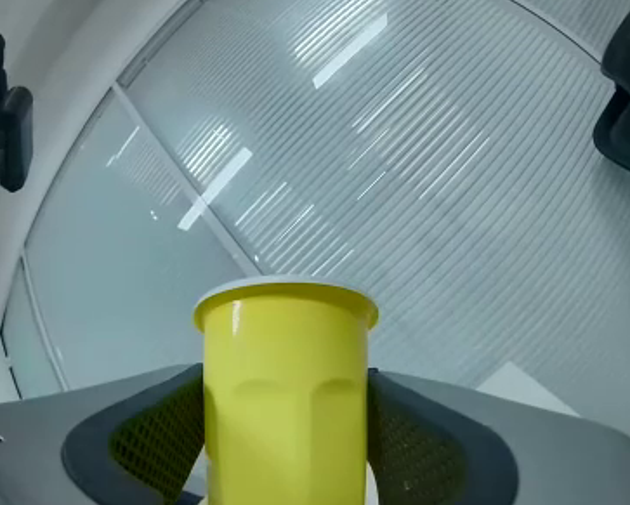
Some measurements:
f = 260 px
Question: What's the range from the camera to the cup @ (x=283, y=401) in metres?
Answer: 0.065

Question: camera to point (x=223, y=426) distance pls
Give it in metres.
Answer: 0.067

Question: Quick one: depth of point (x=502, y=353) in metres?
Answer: 0.491

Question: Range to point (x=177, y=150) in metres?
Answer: 0.696

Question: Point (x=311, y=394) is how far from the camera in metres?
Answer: 0.066

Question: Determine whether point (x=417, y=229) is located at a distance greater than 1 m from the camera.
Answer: No

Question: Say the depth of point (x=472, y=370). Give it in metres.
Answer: 0.501

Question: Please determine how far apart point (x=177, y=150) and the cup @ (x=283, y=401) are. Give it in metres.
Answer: 0.828

